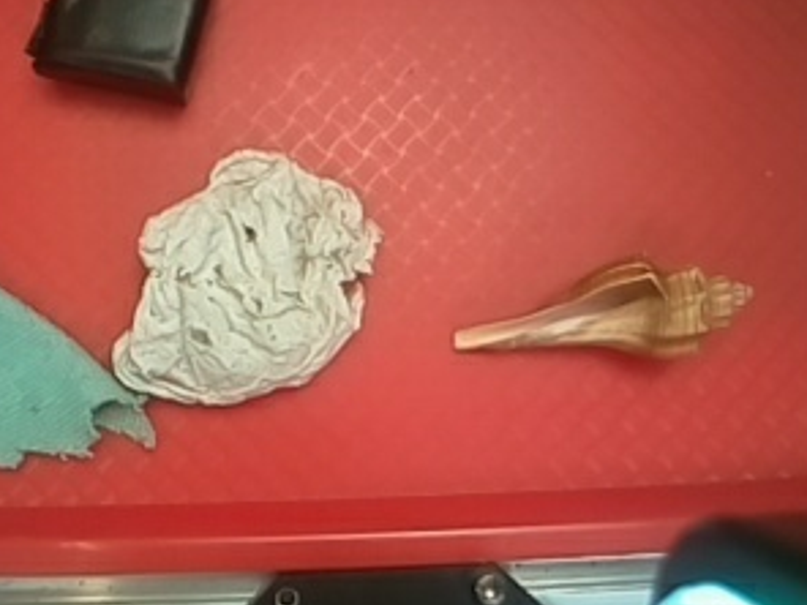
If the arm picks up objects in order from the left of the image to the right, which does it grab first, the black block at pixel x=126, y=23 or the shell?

the black block

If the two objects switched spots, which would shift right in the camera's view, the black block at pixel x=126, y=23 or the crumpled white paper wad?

the black block

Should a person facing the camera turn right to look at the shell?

no

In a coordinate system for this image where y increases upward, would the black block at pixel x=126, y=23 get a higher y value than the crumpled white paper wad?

yes

